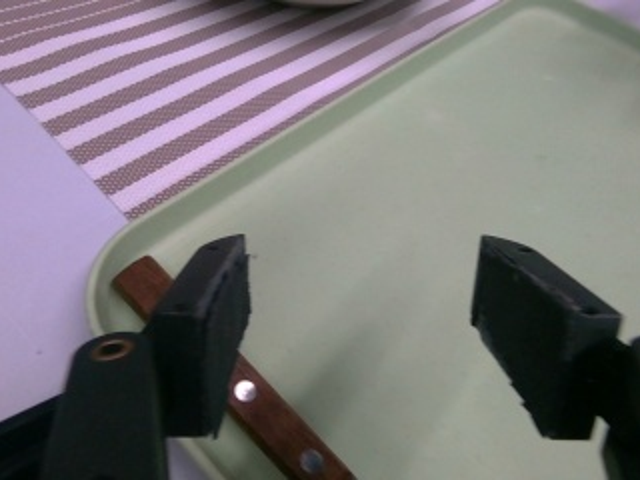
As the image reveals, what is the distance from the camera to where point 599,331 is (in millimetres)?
68

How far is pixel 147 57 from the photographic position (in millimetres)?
236

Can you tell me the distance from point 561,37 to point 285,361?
301 mm

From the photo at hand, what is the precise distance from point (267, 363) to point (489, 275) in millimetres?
82

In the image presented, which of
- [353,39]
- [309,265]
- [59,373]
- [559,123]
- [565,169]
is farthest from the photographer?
[353,39]

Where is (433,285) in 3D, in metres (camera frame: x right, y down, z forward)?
(0.045, 0.018, 0.172)

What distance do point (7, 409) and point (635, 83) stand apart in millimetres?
369

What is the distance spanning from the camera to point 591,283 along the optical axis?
182 millimetres

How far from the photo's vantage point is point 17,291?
15.3 centimetres

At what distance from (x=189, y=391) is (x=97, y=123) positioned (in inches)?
6.99

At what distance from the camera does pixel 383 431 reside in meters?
0.14

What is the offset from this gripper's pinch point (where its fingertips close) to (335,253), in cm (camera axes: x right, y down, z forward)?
(-0.5, -0.1, 6.1)

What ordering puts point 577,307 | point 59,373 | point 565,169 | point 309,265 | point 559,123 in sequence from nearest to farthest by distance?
point 577,307, point 59,373, point 309,265, point 565,169, point 559,123

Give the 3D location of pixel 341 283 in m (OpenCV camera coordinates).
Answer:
(0.008, 0.017, 0.167)

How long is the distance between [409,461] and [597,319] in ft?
0.29

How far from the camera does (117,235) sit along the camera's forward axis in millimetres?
154

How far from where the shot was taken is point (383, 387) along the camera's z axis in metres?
0.15

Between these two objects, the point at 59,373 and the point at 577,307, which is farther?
the point at 59,373

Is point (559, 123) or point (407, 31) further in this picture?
point (407, 31)

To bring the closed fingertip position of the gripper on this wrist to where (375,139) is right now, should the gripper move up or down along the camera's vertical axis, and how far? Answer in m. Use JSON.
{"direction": "up", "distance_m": 0.057}

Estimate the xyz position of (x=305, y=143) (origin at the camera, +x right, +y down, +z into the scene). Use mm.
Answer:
(-7, -46, 203)

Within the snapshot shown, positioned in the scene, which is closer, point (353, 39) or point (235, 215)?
point (235, 215)

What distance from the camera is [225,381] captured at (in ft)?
0.26

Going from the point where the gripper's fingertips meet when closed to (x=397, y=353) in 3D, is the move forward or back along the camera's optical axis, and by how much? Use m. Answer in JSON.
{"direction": "forward", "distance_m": 0.041}

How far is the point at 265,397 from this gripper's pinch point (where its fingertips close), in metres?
0.04

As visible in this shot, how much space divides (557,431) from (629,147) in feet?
0.75

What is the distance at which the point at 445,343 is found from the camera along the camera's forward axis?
15.8 cm
